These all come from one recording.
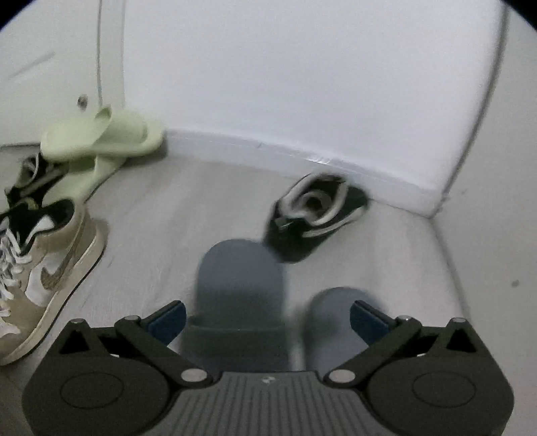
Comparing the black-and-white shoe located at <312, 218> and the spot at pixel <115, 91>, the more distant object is the spot at pixel <115, 91>.
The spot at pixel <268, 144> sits 47.4 centimetres from the camera.
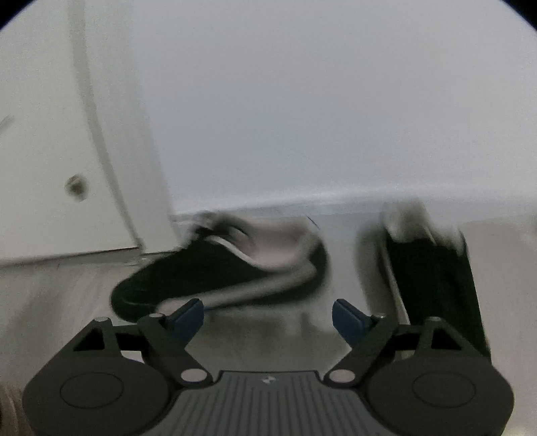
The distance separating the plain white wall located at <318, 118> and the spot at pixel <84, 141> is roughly 34.5 centimetres.
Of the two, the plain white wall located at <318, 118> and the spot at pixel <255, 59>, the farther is the plain white wall located at <318, 118>.
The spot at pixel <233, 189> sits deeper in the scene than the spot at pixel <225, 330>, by 8.0 centimetres.
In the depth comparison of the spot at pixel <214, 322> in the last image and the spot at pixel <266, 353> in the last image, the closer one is the spot at pixel <266, 353> in the last image.
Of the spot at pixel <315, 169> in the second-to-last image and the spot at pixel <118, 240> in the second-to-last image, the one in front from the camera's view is the spot at pixel <118, 240> in the second-to-last image.
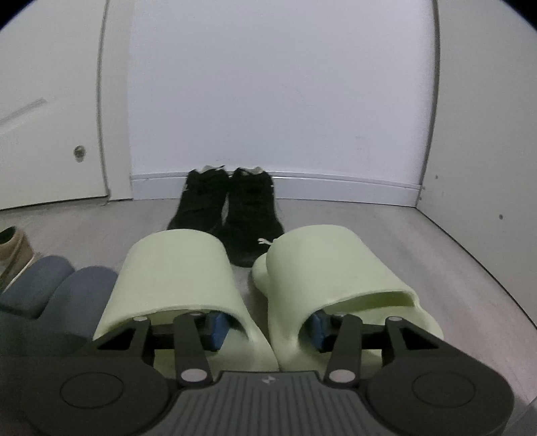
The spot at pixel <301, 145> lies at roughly 54.9 centimetres from the camera.
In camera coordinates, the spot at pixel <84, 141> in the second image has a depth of 27.9 centimetres.
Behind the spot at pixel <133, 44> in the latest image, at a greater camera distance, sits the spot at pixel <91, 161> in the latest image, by 12.7 centimetres.
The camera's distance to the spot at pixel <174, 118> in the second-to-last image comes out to 27.9 centimetres.
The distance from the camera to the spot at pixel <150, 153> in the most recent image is 52.2 centimetres.
